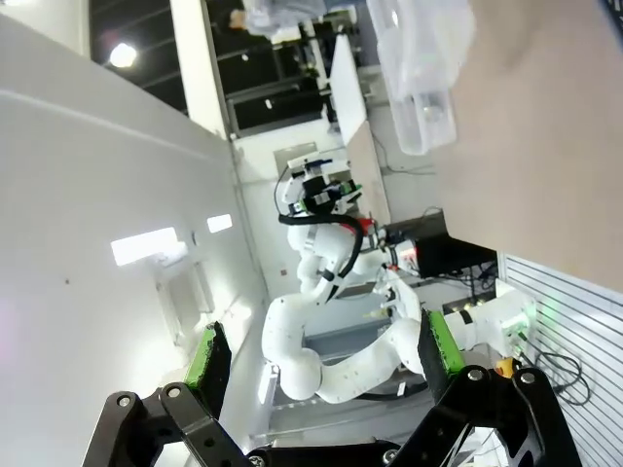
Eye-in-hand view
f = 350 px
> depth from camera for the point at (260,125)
489.3cm
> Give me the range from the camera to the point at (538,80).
42.9cm
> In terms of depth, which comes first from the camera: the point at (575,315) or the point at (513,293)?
the point at (575,315)
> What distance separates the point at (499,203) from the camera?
67.6cm
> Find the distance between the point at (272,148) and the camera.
496.9cm
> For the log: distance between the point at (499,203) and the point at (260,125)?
465.0cm
